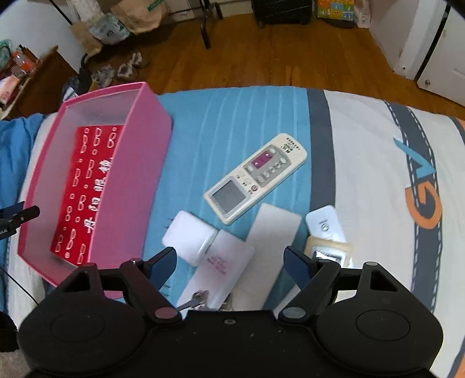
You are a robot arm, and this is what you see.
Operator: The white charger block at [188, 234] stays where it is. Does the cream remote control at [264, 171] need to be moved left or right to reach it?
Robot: Left
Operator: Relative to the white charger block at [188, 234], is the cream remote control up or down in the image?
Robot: Up
